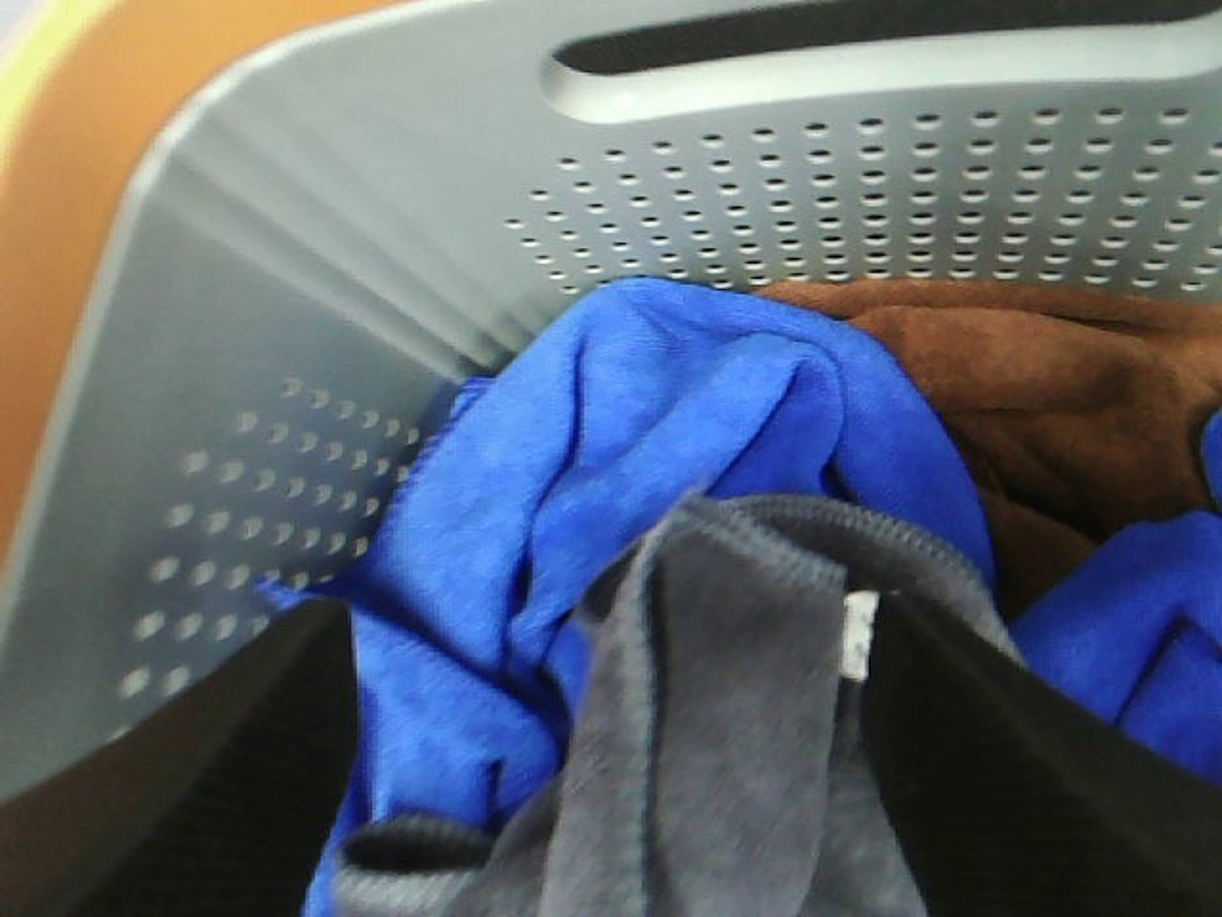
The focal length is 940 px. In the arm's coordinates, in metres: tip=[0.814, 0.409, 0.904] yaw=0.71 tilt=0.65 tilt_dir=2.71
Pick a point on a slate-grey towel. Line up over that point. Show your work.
Slate-grey towel: at (734, 734)
Where the gripper would land: (653, 658)
Gap right in the picture ≈ 0.011 m
Gap up in the picture ≈ -0.012 m
Picture right, in the arm's axes = (cos(yaw), sin(yaw)) = (cos(0.71), sin(0.71)) = (0.758, 0.652)
Picture up, in the arm's axes = (-sin(yaw), cos(yaw)) = (-0.652, 0.758)
Move = gap right · picture right + gap up · picture up = 0.011 · (0.758, 0.652) + (-0.012) · (-0.652, 0.758) = (0.016, -0.002) m
Goal = tip + move = (0.814, 0.409) + (0.016, -0.002) = (0.830, 0.407) m
Length of the move = √(0.016² + (-0.002)²) = 0.016 m
Lined up before moving (within 0.02 m)? 0.016 < 0.02, so yes
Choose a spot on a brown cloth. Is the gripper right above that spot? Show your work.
Brown cloth: at (1032, 402)
Where the gripper would land: (653, 658)
Gap right in the picture ≈ 0.071 m
Gap up in the picture ≈ 0.059 m
Picture right, in the arm's axes = (cos(yaw), sin(yaw)) = (cos(0.71), sin(0.71)) = (0.758, 0.652)
Picture up, in the arm's axes = (-sin(yaw), cos(yaw)) = (-0.652, 0.758)
Move = gap right · picture right + gap up · picture up = 0.071 · (0.758, 0.652) + 0.059 · (-0.652, 0.758) = (0.015, 0.091) m
Goal = tip + move = (0.814, 0.409) + (0.015, 0.091) = (0.829, 0.500) m
Length of the move = √(0.015² + 0.091²) = 0.092 m
Lined up (within 0.02 m)? 0.092 ≥ 0.02, so no
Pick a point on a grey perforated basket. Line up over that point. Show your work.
Grey perforated basket: at (361, 249)
Where the gripper would land: (653, 658)
Gap right in the picture ≈ -0.073 m
Gap up in the picture ≈ 0.085 m
Picture right, in the arm's axes = (cos(yaw), sin(yaw)) = (cos(0.71), sin(0.71)) = (0.758, 0.652)
Picture up, in the arm's axes = (-sin(yaw), cos(yaw)) = (-0.652, 0.758)
Move = gap right · picture right + gap up · picture up = -0.073 · (0.758, 0.652) + 0.085 · (-0.652, 0.758) = (-0.111, 0.017) m
Goal = tip + move = (0.814, 0.409) + (-0.111, 0.017) = (0.703, 0.426) m
Length of the move = √((-0.111)² + 0.017²) = 0.112 m
Lined up before moving (within 0.02 m)? 0.112 ≥ 0.02, so no
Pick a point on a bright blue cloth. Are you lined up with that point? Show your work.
Bright blue cloth: at (632, 440)
Where the gripper would land: (653, 658)
Gap right in the picture ≈ -0.021 m
Gap up in the picture ≈ 0.047 m
Picture right, in the arm's axes = (cos(yaw), sin(yaw)) = (cos(0.71), sin(0.71)) = (0.758, 0.652)
Picture up, in the arm's axes = (-sin(yaw), cos(yaw)) = (-0.652, 0.758)
Move = gap right · picture right + gap up · picture up = -0.021 · (0.758, 0.652) + 0.047 · (-0.652, 0.758) = (-0.047, 0.022) m
Goal = tip + move = (0.814, 0.409) + (-0.047, 0.022) = (0.767, 0.431) m
Length of the move = √((-0.047)² + 0.022²) = 0.052 m
Lined up (within 0.02 m)? 0.052 ≥ 0.02, so no
